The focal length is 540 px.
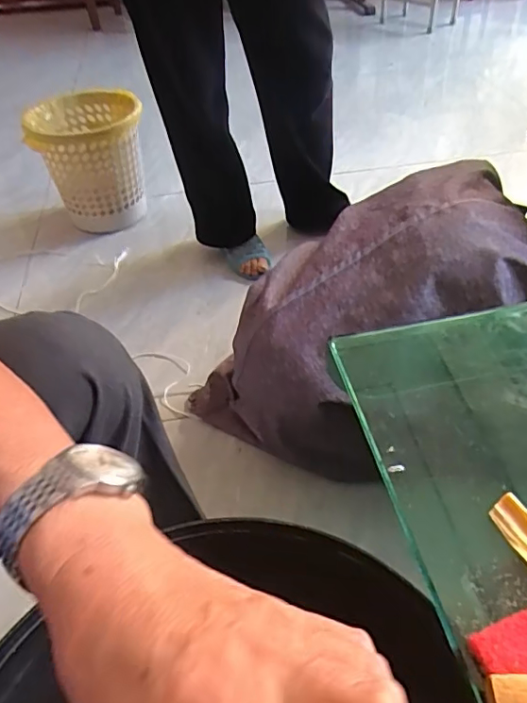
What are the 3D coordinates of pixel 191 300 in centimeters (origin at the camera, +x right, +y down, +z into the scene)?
(-15.6, -11.1, 116.7)

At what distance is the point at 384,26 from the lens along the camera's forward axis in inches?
95.67

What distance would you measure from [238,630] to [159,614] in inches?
1.16

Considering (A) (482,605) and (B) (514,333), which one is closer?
(A) (482,605)

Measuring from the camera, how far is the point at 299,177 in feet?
4.064

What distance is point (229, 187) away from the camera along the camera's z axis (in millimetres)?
1083

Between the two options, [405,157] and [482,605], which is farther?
[405,157]

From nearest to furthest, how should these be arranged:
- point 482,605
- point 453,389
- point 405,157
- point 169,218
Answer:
point 482,605 → point 453,389 → point 169,218 → point 405,157

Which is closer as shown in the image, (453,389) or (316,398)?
(453,389)

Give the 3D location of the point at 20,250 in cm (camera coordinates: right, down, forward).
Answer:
(-57.2, -23.9, 127.3)

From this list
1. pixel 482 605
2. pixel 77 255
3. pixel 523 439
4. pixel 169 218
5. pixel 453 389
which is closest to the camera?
pixel 482 605

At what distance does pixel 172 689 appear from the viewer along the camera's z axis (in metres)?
0.179

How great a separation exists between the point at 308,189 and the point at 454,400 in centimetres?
95.1

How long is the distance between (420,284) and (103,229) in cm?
92.6

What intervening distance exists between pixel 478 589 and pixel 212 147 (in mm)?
915

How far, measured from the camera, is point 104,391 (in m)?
0.376

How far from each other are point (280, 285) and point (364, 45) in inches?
79.17

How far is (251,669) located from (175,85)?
2.983 ft

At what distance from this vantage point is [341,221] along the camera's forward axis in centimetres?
80.4

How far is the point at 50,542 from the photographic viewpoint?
0.227 meters

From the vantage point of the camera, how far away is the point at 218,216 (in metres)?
1.137

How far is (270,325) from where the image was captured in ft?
2.329

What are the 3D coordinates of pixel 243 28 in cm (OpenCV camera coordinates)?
(-3.4, -54.0, 87.9)
